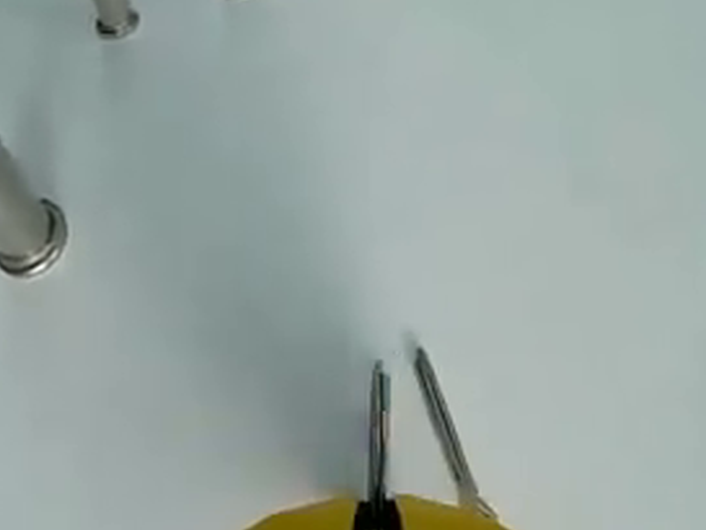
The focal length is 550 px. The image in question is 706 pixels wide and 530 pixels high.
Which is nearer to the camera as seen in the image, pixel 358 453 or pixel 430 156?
pixel 358 453

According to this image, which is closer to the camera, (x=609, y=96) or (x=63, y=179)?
(x=63, y=179)

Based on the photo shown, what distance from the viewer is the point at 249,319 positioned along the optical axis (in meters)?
0.15

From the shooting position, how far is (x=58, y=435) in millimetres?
126

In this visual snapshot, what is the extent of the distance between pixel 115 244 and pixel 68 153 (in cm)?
4.3

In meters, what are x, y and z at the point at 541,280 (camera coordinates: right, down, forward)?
(0.057, 0.005, 0.158)

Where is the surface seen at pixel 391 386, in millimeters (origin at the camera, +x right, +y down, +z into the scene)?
(10, 32, 141)

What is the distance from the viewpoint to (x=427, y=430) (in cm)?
13.6

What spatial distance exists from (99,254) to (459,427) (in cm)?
11.4

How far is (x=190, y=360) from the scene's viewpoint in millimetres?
139

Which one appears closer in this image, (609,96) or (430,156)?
(430,156)

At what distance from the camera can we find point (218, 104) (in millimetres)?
179

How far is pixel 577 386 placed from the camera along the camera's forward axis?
0.14 meters

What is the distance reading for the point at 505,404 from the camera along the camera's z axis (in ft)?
0.46

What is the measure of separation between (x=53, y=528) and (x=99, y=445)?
27 millimetres

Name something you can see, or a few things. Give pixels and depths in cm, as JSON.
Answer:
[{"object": "thin cotter pin", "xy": [384, 435], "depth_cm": 13.4}]

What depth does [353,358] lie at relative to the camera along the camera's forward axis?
0.14 metres
